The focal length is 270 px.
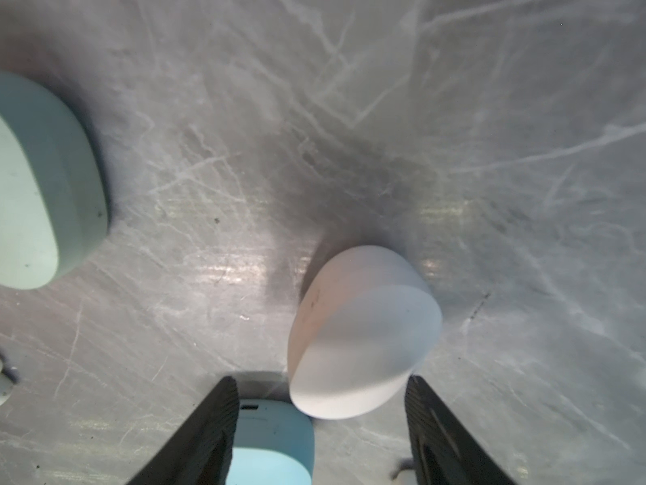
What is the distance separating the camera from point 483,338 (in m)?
0.11

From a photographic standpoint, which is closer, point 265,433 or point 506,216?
point 506,216

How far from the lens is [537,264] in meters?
0.10

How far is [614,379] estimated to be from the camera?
11.7 centimetres

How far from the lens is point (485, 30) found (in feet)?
0.23

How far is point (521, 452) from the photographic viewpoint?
0.14 m

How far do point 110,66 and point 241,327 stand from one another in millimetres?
98

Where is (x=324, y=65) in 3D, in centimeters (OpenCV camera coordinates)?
(0.0, -4.7, 7.6)

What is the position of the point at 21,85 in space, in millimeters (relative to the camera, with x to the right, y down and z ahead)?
(-82, -40, 72)

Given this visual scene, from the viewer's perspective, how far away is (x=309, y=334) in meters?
0.08

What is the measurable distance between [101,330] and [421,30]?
0.17 m

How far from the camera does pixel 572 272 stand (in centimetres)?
9.7

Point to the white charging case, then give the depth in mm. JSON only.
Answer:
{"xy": [361, 332], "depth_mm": 79}

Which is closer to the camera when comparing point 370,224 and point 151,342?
point 370,224

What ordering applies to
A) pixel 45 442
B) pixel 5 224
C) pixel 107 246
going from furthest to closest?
pixel 45 442, pixel 107 246, pixel 5 224

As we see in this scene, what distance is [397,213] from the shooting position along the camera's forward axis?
9.3 centimetres

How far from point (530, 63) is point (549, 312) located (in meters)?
0.08

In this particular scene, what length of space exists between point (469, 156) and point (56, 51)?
12.8 centimetres
